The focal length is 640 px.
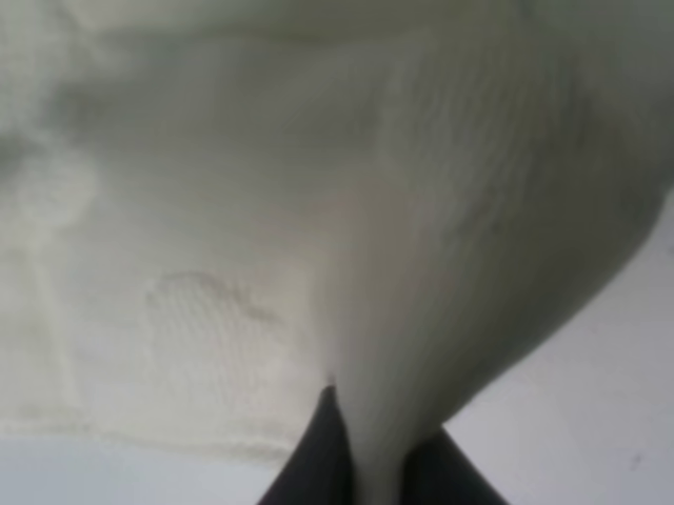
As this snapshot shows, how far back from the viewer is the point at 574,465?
14.6 cm

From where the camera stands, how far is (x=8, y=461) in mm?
172

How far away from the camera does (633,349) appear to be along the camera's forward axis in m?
0.133

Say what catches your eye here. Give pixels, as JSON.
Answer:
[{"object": "cream towel", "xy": [315, 210]}]

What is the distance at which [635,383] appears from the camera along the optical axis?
136 millimetres

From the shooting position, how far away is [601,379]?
0.137m

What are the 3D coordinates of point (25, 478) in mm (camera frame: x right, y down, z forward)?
(-83, 61, 173)

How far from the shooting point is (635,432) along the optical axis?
141 millimetres

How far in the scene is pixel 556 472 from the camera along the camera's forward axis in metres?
0.148

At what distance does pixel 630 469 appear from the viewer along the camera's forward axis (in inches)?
5.67
